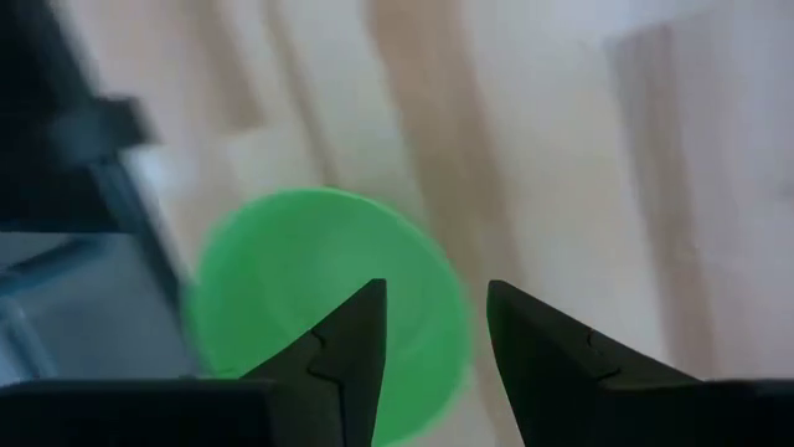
What's the distance between the gripper's fingertips and the plain bright green round bowl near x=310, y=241? Report lengths in inches. 4.1 in
